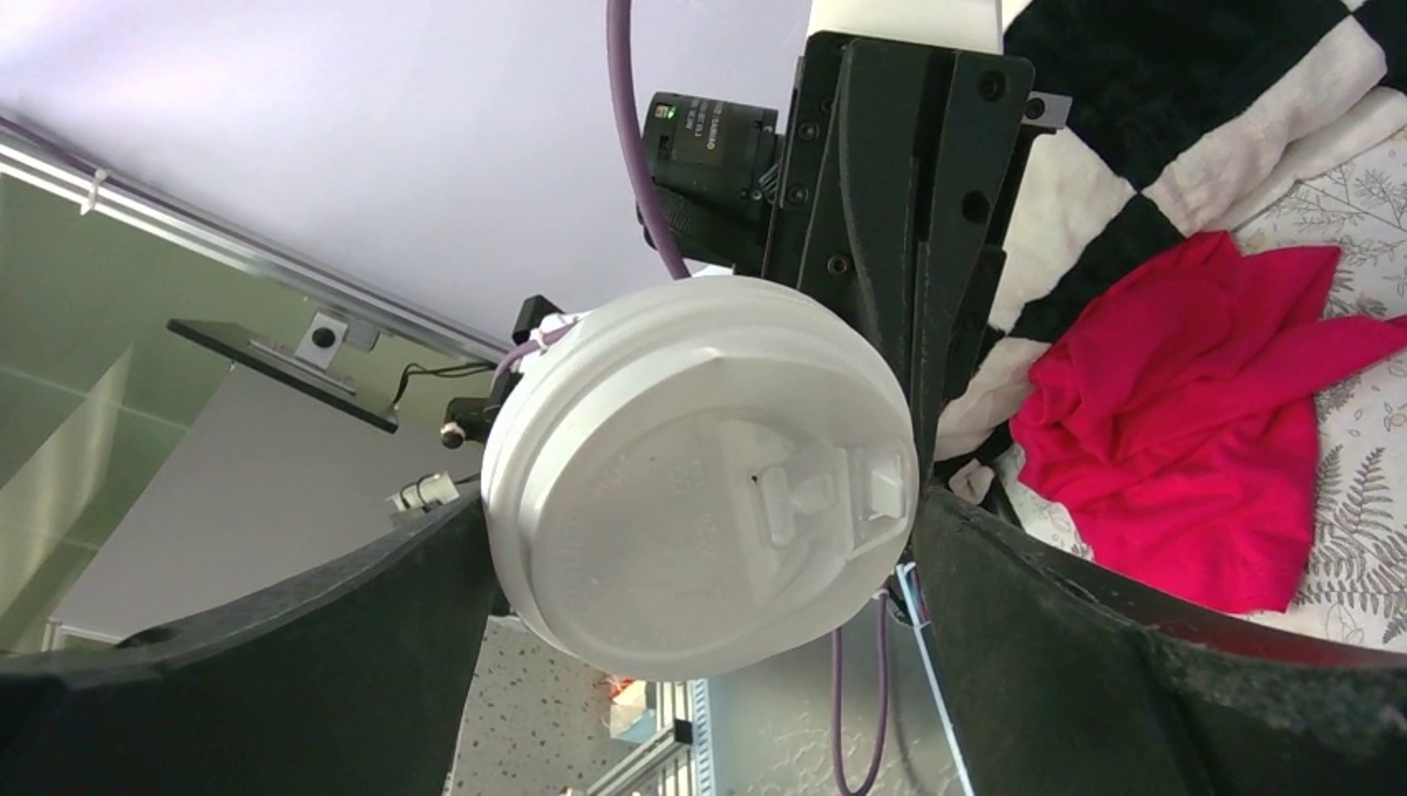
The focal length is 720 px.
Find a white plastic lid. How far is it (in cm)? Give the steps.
Pixel: (701, 460)
Edges: (492, 545), (906, 407)
Size in the image = sqrt((906 - 492)^2 + (545 - 407)^2) = 436 px
Physical size: about 8.3 cm
Depth = focal length * physical size / size in the image = 720 * 8.3 / 436 = 13.7 cm
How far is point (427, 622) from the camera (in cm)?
10.7
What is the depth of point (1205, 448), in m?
0.49
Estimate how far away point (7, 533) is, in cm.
335.4
